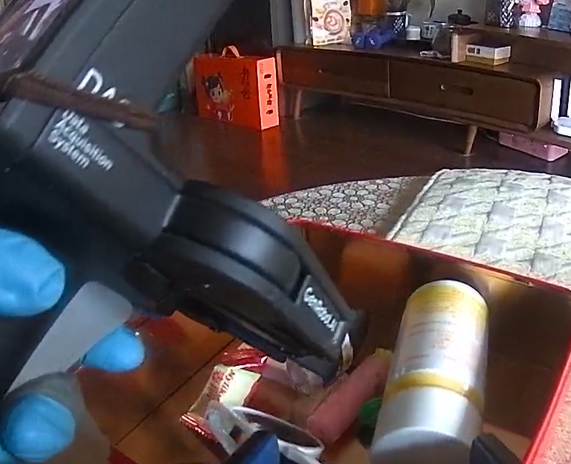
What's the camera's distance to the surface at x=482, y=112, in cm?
About 173.4 centimeters
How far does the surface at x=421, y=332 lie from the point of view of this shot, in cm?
About 24.2 centimeters
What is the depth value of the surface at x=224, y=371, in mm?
About 262 millimeters
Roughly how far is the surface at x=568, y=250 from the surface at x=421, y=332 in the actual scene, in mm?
About 210 millimeters
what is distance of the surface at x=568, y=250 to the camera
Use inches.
About 15.1 inches
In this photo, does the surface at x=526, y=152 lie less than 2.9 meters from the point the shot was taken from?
Yes
